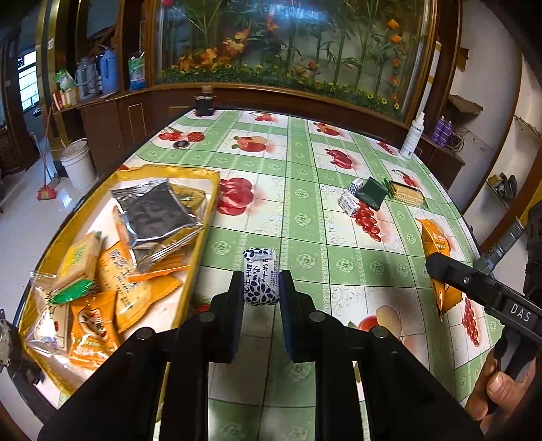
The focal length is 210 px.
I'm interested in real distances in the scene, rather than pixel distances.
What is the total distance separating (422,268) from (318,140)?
39.5 centimetres

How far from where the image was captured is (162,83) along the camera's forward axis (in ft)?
3.481

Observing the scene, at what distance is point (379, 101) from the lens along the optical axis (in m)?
1.068

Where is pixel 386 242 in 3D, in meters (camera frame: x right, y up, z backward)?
(0.191, -0.029, -0.276)

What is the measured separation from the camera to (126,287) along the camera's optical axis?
6.58 inches

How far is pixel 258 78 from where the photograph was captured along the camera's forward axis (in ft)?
3.540

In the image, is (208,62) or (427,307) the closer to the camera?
(427,307)

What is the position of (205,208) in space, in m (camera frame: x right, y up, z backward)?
(-0.066, 0.017, -0.245)

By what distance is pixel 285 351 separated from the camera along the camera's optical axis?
0.166 m

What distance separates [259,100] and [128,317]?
127.7 centimetres

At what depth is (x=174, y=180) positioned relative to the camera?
0.282 meters

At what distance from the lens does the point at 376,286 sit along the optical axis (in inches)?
8.75

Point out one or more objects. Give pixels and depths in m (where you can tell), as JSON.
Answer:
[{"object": "silver foil pack", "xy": [159, 217], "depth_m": 0.175}, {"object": "white bucket", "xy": [78, 163]}, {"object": "small blue-and-white wrapped candy", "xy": [259, 275], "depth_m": 0.118}, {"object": "dark jar", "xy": [205, 103], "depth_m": 0.529}, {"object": "yellow tray", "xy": [206, 217], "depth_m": 0.213}]

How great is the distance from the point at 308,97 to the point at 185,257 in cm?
122.1

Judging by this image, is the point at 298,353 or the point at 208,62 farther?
the point at 208,62

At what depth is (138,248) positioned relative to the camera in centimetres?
15.7

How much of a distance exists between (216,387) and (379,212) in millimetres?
348
